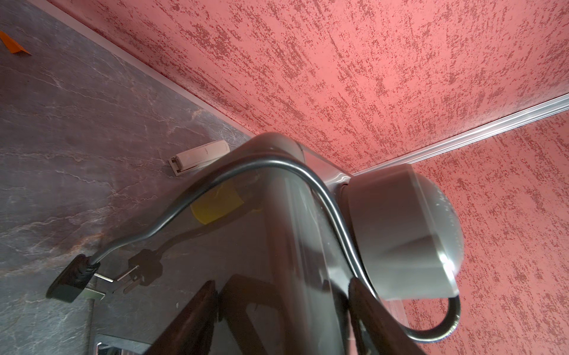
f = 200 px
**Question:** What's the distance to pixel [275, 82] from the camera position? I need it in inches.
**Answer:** Roughly 17.1 inches.

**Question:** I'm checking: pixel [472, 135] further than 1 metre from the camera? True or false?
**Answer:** false

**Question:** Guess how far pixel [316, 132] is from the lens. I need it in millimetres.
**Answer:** Depth: 610 millimetres.

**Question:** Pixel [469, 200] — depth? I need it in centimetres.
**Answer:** 67.7 centimetres, roughly.

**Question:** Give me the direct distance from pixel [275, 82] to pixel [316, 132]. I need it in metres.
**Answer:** Best guess: 0.222 metres.

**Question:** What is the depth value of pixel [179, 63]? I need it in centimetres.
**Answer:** About 38.0 centimetres from the camera.

